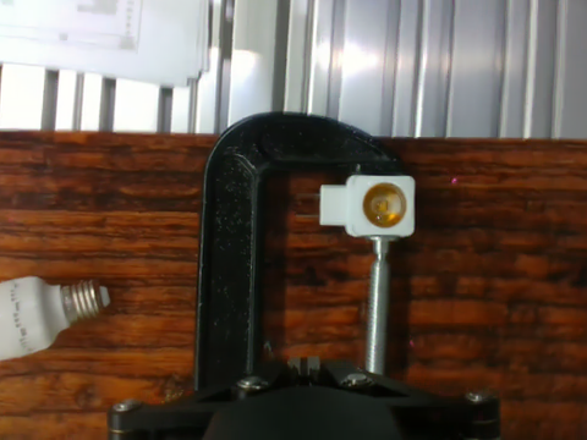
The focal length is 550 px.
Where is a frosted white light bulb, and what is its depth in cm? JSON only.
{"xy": [6, 318], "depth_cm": 33.7}
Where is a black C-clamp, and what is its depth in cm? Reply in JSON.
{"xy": [278, 141], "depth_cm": 38.1}
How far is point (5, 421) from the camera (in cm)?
38.5
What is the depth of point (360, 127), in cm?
39.9
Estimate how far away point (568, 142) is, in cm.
40.4
